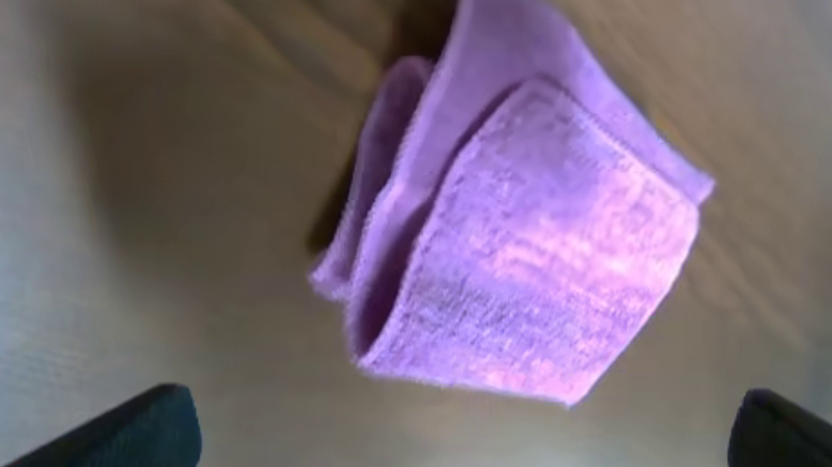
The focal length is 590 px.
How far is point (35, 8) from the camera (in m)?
0.146
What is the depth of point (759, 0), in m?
0.339
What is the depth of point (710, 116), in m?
0.331
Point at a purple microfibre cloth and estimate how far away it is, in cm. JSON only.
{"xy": [499, 267], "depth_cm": 19.0}
